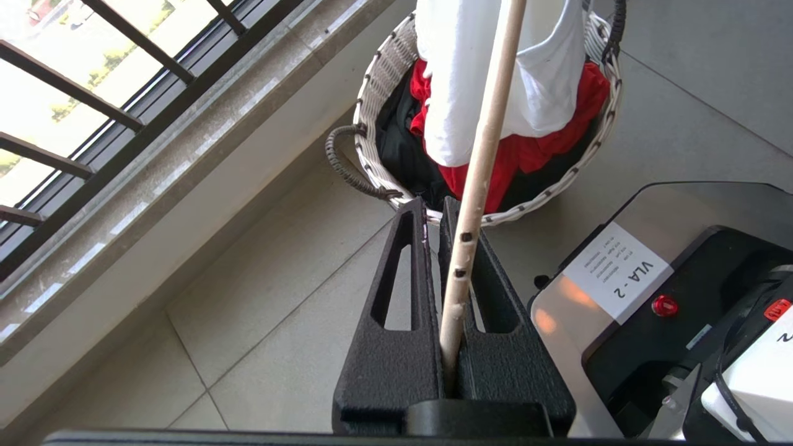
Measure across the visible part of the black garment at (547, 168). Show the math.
Actual size ≈ 14.0 cm
Edge pixels: (502, 200), (591, 139)
Size in the image = √((591 - 502)² + (200 - 139)²) = 108 px
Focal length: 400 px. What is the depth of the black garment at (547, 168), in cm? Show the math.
Distance = focal length × actual size / size in the image = 400 × 14.0 / 108 = 51.9 cm
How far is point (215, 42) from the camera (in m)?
0.738
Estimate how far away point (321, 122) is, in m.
0.912
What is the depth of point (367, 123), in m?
0.630
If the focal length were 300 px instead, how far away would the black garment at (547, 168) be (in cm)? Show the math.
Distance = focal length × actual size / size in the image = 300 × 14.0 / 108 = 38.9 cm
